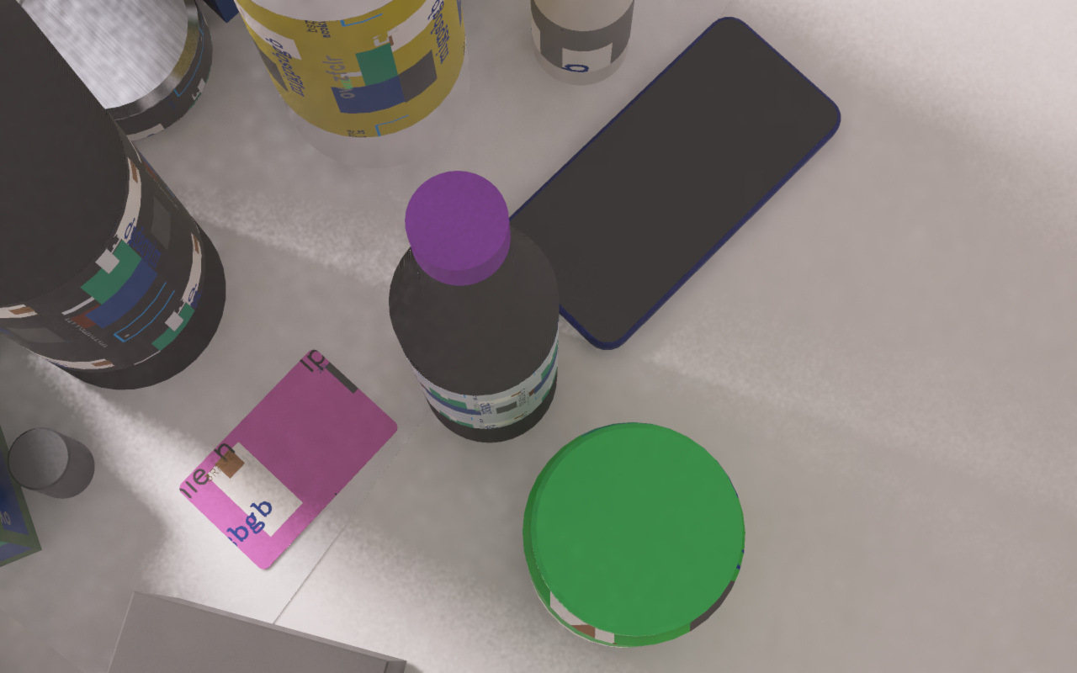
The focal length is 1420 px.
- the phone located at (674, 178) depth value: 25.4 inches.
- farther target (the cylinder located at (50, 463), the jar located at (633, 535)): The cylinder.
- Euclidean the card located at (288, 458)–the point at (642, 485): 7.4 inches.
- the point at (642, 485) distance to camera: 20.1 inches.
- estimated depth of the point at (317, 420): 24.7 inches.
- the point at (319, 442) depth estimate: 24.7 inches.
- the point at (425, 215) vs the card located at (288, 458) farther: The card located at (288, 458).
